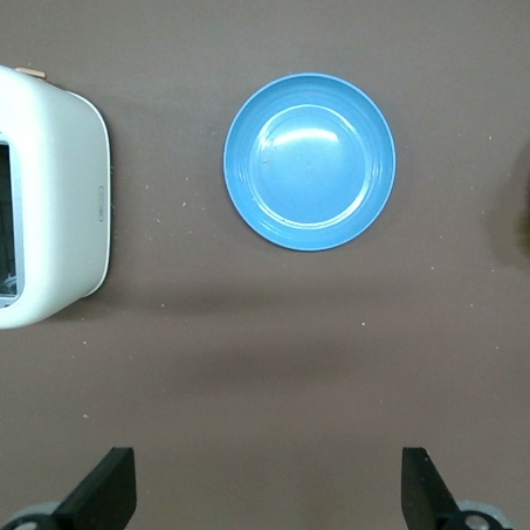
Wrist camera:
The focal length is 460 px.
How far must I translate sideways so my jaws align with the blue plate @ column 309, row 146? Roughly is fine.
right: 22 mm
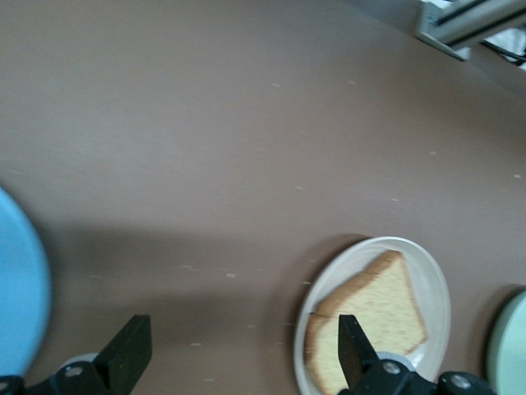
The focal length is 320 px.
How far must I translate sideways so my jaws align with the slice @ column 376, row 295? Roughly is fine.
right: 123 mm
